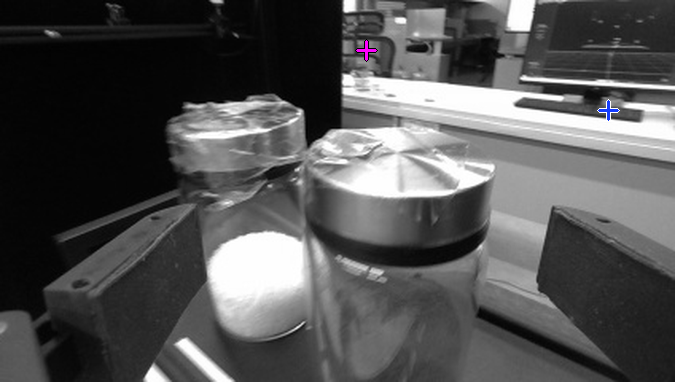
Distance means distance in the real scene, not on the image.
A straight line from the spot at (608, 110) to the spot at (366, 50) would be 165cm long.
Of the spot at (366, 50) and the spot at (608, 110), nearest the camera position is the spot at (608, 110).
